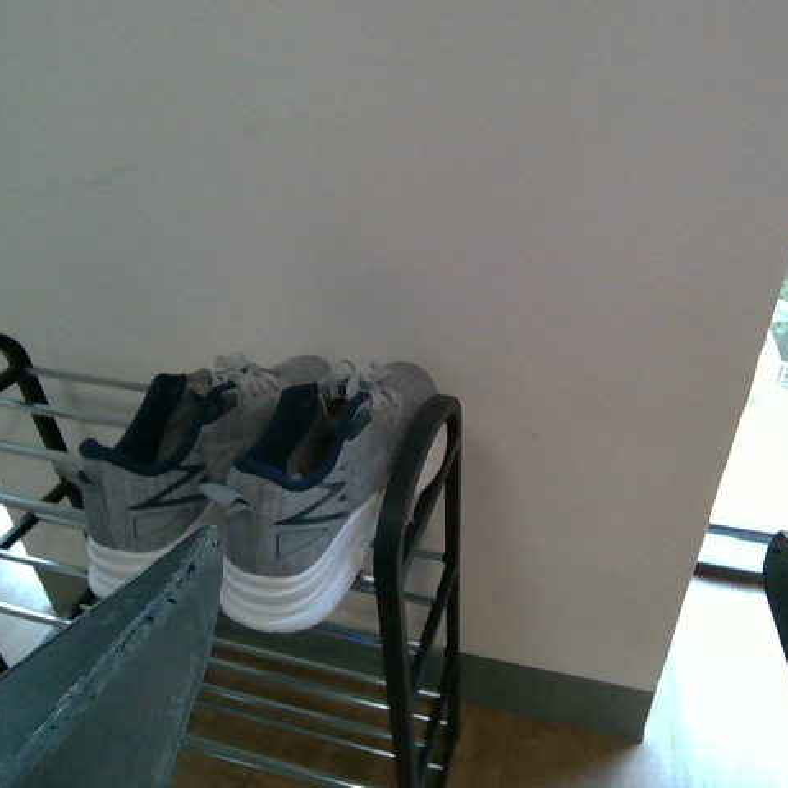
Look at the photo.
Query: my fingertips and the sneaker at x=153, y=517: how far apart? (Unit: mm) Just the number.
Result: 379
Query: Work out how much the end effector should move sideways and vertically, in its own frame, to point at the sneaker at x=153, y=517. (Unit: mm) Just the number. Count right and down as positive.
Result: [-195, 207]
